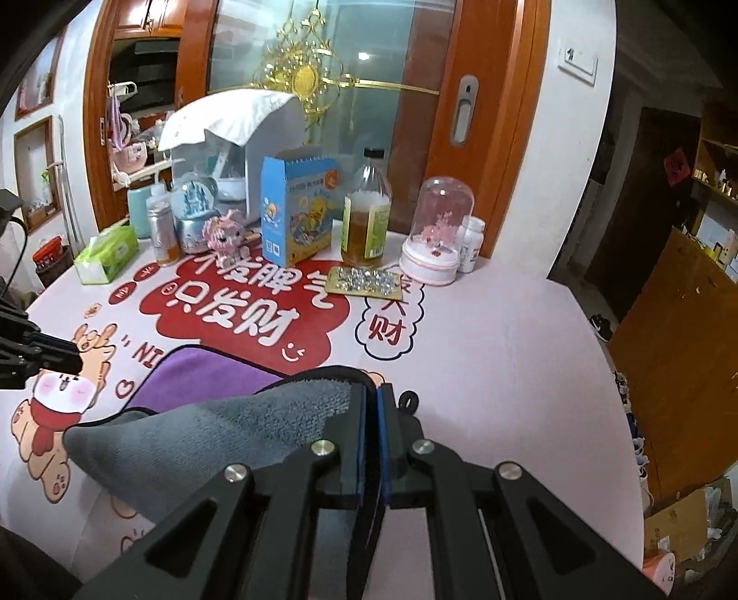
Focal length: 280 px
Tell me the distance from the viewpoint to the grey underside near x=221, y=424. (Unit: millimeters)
Roughly 149 millimeters from the viewpoint.
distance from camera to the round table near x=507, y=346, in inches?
14.7 inches, roughly.
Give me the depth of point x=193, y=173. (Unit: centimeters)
I'd say 38.5 centimeters.
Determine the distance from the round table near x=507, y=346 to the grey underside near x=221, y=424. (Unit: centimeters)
I'd say 36.9 centimeters.
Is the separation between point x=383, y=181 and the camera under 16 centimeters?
No
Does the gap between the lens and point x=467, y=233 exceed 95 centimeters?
No
